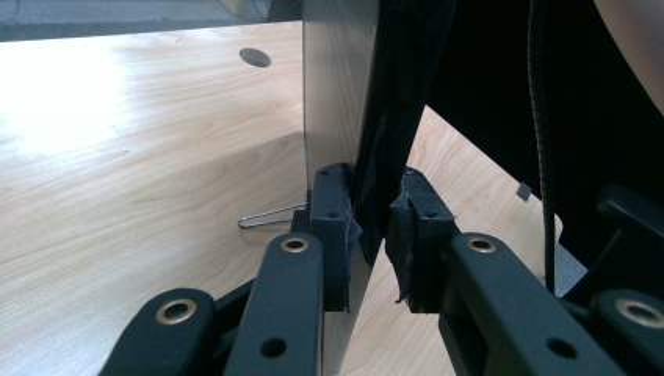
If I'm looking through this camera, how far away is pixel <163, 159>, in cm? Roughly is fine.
It's about 34 cm away.
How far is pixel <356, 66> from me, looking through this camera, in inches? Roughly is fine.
3 in, roughly.
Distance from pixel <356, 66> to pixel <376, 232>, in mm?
Just about 45 mm.
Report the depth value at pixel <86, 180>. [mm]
Close to 297 mm.
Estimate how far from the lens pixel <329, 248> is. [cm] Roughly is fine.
Looks like 8 cm.
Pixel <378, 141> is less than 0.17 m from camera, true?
Yes.
